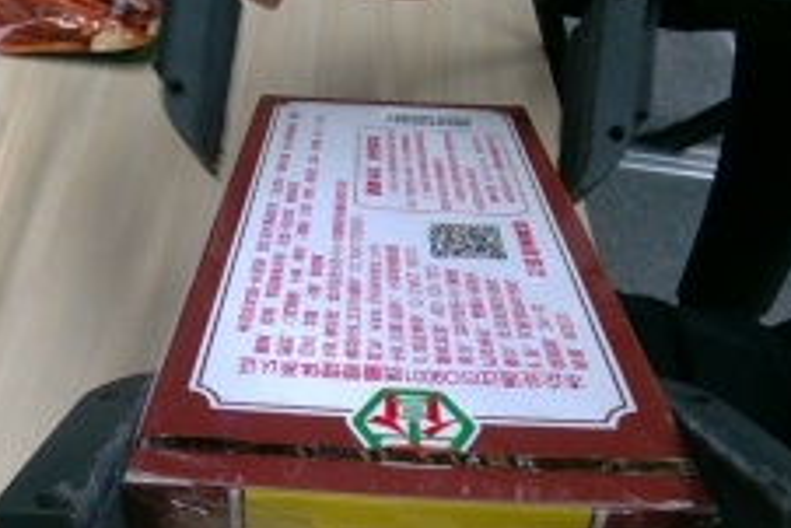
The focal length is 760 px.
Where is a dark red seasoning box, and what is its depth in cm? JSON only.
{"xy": [411, 473], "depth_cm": 7.5}
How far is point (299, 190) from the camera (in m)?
0.125
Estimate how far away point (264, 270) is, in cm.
10.1
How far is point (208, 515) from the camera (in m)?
0.075
